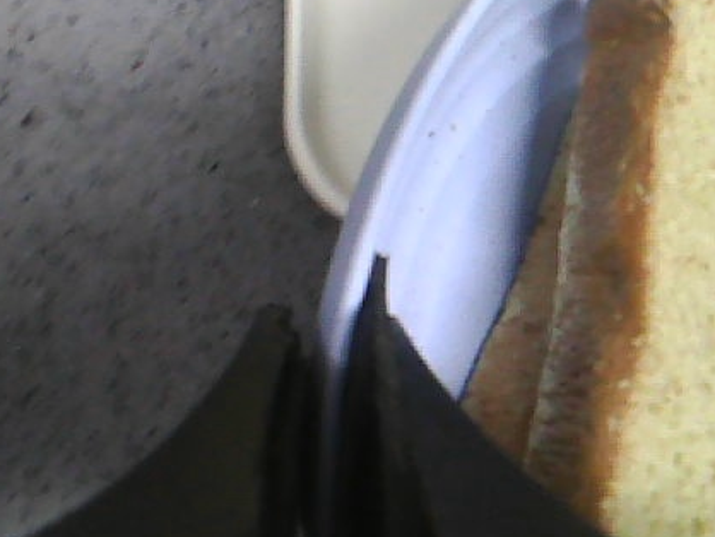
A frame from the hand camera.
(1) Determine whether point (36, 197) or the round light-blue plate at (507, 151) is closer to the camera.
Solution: the round light-blue plate at (507, 151)
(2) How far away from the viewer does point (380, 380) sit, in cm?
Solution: about 9.7 centimetres
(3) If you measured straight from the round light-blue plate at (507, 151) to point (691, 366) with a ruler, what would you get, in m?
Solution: about 0.054 metres
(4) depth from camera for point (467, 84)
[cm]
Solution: about 16.2 centimetres
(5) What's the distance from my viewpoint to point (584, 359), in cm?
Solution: about 15.0 centimetres
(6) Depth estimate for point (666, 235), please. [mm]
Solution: about 152 millimetres
